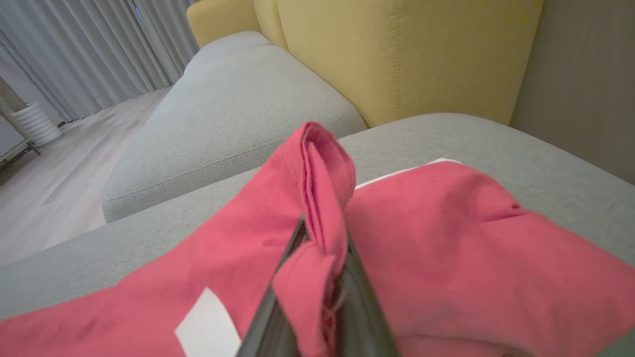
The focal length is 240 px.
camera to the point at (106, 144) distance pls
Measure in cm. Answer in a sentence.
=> The depth of the point at (106, 144) is 181.0 centimetres.
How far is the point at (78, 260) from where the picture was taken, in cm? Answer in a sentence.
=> From the lens, the point at (78, 260) is about 25.1 centimetres away.
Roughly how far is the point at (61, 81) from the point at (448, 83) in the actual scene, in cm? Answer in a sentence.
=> Measured in 3D, the distance from the point at (61, 81) to the point at (448, 83) is 401.9 centimetres.
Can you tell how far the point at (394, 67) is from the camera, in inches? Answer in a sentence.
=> The camera sees the point at (394, 67) at a depth of 16.0 inches.
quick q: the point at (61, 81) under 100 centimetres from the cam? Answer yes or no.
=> no
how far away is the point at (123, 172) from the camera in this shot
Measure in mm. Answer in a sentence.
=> From the viewpoint of this photo, the point at (123, 172) is 467 millimetres away.
